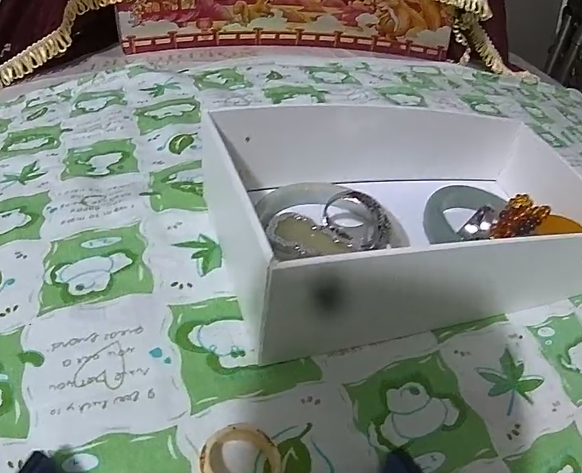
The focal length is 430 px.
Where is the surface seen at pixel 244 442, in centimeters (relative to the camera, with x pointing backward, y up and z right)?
(-11.0, -5.8, -1.2)

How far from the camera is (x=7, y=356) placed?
0.119m

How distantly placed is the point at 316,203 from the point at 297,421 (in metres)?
0.107

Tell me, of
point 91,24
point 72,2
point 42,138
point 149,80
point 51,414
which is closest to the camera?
point 51,414

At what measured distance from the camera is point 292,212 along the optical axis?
192 millimetres

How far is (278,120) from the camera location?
0.184 metres

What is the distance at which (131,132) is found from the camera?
251mm

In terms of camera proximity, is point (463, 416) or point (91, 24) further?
point (91, 24)

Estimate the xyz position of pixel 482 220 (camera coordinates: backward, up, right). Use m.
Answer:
(-0.186, 0.011, 0.089)

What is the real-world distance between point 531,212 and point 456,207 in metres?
0.040

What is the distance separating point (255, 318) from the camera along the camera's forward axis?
128 millimetres

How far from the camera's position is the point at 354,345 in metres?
0.143

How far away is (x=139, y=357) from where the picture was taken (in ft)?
0.416

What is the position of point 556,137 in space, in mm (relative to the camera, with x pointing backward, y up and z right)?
(-357, 111, 261)

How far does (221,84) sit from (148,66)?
0.078 meters

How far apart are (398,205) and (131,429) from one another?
159mm

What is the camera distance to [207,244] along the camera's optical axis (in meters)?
0.173

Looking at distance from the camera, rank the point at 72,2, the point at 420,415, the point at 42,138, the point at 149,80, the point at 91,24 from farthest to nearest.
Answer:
the point at 91,24, the point at 72,2, the point at 149,80, the point at 42,138, the point at 420,415

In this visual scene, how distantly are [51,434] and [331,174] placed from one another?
0.167m

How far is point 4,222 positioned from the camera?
0.574 feet

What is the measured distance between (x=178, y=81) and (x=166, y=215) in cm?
17.2

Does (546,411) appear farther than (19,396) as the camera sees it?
Yes
